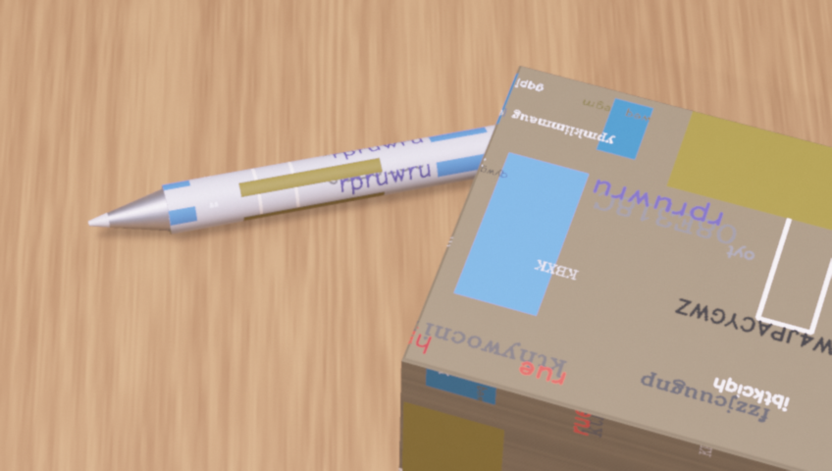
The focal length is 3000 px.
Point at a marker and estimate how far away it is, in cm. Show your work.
Position in the image: (305, 183)
Opposite edges: (289, 161), (298, 210)
Size in pixels = sqrt((298 - 289)^2 + (210 - 161)^2) = 50 px
True size ≈ 1.3 cm
Distance = focal length * true size / size in pixels = 3000 * 1.3 / 50 = 78.0 cm
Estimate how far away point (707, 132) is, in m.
0.771
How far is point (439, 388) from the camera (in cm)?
73.3
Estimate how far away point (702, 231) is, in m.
0.753
